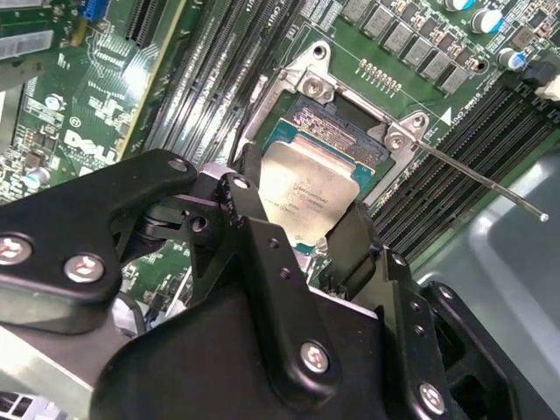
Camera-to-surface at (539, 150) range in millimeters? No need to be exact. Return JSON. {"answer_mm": 167}
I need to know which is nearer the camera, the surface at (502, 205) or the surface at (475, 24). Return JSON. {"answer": "surface at (475, 24)"}
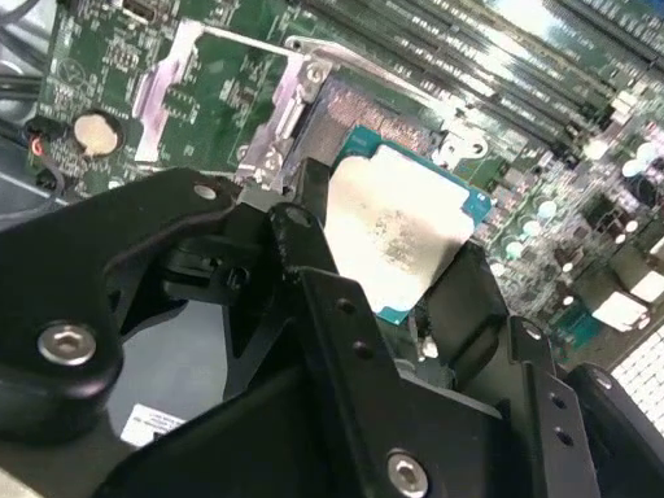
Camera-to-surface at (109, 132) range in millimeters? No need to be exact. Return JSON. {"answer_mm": 244}
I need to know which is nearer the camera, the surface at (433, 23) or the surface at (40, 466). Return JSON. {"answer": "surface at (40, 466)"}
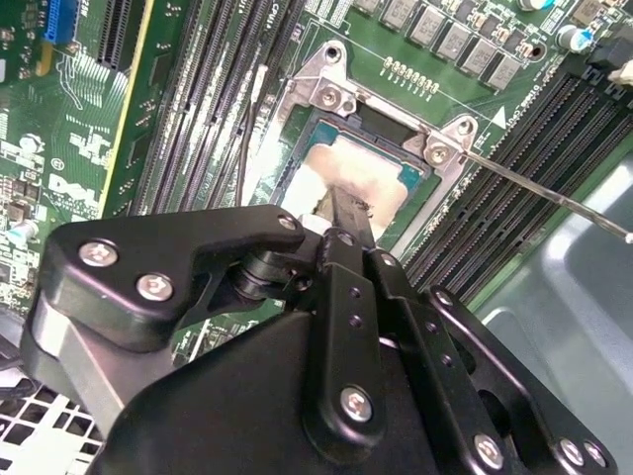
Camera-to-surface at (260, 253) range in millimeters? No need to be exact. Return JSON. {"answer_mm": 104}
